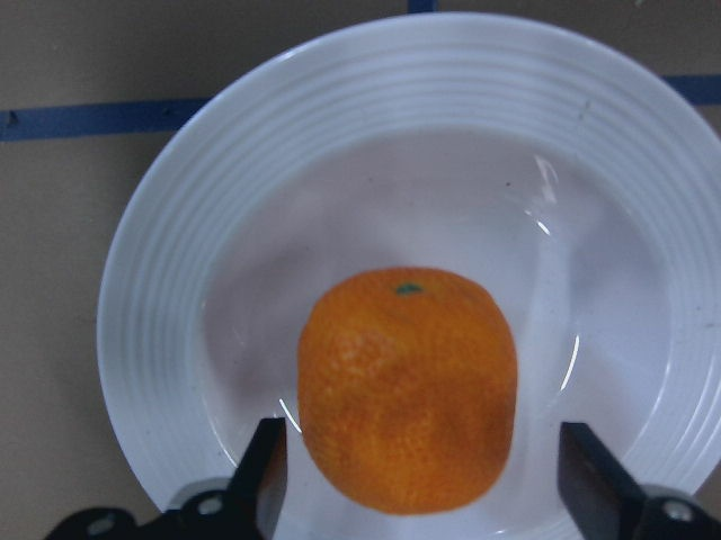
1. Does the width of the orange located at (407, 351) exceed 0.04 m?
yes
